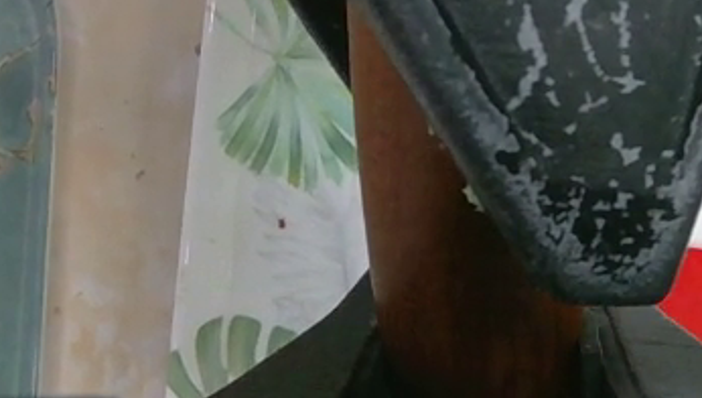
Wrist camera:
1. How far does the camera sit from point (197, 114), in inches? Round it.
11 in
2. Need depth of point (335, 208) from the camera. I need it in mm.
281 mm
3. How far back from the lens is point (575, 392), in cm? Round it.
10 cm
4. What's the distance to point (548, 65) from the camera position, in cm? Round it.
6 cm
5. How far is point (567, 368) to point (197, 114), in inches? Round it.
8 in
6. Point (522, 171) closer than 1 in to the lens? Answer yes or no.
No
